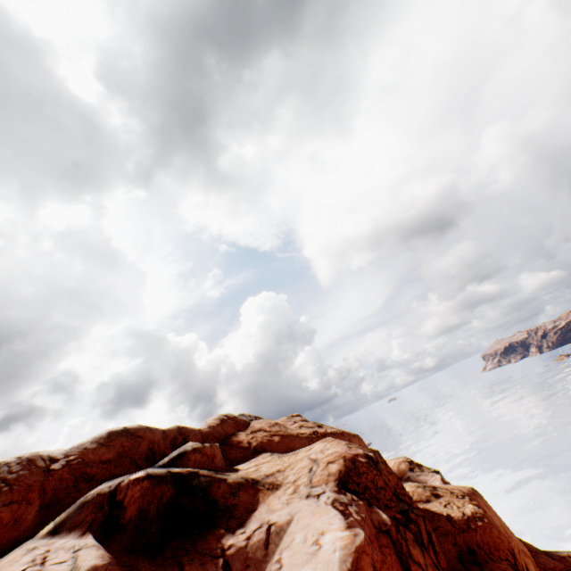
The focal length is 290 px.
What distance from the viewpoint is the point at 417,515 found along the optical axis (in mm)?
16984

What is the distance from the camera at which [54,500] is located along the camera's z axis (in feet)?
59.0

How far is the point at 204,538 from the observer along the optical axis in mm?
14797

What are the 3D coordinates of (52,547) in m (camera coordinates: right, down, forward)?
(-11.08, 12.43, 13.55)

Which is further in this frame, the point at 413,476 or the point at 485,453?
the point at 485,453

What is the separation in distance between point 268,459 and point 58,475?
50.2 feet

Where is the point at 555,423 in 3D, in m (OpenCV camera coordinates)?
(68.77, 35.12, 72.75)

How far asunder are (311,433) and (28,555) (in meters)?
26.5

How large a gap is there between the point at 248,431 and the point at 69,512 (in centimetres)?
1885

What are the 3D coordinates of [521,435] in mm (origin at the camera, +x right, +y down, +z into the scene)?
(62199, 39624, 75250)

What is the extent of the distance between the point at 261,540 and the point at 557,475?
217 feet

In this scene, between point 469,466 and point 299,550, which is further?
point 469,466

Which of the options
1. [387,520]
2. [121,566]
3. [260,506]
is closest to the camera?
[121,566]

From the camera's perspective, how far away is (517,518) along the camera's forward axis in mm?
45750

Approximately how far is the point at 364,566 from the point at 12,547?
1943cm

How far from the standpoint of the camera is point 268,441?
3055 centimetres

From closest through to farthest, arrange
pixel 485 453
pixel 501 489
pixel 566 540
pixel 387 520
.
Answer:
pixel 387 520
pixel 566 540
pixel 501 489
pixel 485 453

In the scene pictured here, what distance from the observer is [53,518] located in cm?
1761

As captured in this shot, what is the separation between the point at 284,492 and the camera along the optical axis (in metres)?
18.4

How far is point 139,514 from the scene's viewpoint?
1577 centimetres

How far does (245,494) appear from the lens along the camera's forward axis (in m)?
18.3

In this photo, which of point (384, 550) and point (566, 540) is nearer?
point (384, 550)

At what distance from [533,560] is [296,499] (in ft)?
96.0
